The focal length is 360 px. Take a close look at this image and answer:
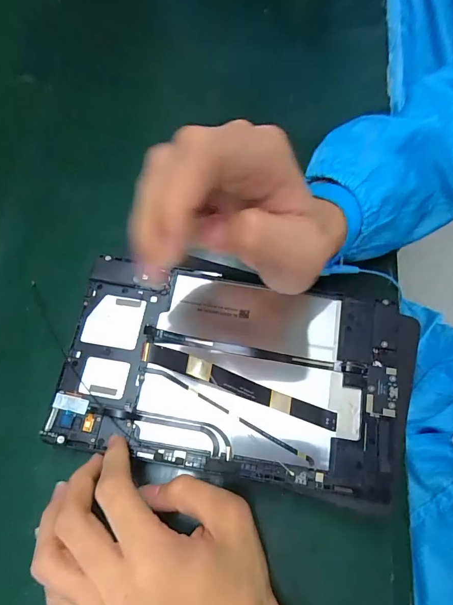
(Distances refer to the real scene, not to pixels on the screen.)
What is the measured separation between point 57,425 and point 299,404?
6.69 inches

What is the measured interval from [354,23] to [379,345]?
23.76 inches

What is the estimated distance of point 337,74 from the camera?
2.538ft

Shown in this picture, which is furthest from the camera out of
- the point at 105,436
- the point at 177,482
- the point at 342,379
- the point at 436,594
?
the point at 436,594

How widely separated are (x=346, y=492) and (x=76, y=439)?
18.6cm

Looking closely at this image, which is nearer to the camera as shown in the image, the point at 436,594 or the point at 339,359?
the point at 339,359

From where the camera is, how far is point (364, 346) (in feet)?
0.89

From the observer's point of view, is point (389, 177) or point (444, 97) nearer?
point (389, 177)

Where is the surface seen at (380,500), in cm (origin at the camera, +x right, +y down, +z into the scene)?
(10.3, 13.6, 22.0)

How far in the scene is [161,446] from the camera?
0.23m

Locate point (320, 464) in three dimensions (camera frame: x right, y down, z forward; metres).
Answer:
(0.064, 0.113, 0.228)

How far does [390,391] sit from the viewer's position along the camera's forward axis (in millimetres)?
254

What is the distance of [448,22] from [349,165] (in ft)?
1.70

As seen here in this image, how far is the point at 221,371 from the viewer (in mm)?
255

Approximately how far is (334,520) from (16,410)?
246 millimetres

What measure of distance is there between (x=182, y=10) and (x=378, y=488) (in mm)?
1149

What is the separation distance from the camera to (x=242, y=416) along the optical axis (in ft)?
0.80

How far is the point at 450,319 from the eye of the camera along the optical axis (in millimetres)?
1237

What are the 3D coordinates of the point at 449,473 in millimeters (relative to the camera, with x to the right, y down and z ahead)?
(244, 192, 365)

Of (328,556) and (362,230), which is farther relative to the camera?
(362,230)

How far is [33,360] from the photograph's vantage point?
0.28 m

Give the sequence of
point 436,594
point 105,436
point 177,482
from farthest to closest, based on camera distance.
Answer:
point 436,594 > point 105,436 > point 177,482

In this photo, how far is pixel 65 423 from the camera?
23.7 centimetres
